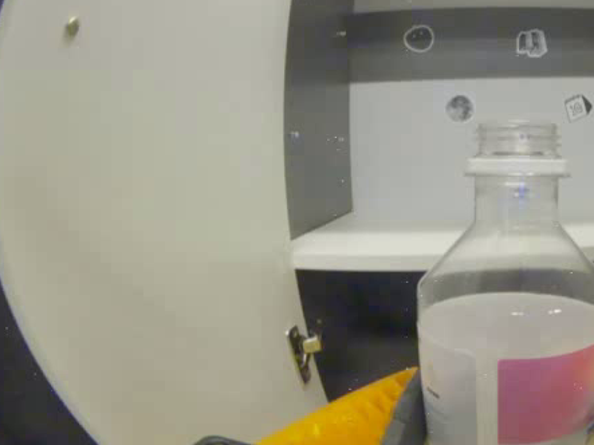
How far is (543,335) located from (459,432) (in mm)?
47

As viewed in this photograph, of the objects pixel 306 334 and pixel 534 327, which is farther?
pixel 306 334

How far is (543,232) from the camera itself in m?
0.101

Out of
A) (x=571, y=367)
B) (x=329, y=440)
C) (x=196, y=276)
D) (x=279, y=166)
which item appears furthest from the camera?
(x=279, y=166)

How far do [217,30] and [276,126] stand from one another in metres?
0.121

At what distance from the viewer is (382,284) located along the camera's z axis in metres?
0.564

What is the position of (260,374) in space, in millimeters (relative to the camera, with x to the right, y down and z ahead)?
(-41, 135, 329)

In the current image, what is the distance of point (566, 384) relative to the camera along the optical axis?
0.304 ft

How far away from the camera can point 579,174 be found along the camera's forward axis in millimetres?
476

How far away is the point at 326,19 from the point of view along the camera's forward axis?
457mm

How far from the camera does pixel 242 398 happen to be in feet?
0.985

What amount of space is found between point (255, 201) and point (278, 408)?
19.5cm

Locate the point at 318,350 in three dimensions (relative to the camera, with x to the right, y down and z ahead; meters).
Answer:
(0.011, 0.144, 0.422)

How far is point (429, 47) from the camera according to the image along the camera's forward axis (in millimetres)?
520

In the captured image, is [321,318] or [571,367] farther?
[321,318]

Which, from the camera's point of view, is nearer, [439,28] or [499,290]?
[499,290]

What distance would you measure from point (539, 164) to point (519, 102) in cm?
48.0

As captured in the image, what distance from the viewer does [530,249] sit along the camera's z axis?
0.099m

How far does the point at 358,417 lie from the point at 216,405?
0.603 feet

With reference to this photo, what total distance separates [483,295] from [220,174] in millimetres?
231

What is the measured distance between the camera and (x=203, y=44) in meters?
0.266

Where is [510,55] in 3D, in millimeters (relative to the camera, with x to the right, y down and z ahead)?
(272, -255, 478)

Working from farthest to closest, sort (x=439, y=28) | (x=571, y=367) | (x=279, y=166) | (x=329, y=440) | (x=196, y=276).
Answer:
(x=439, y=28) > (x=279, y=166) > (x=196, y=276) > (x=329, y=440) > (x=571, y=367)
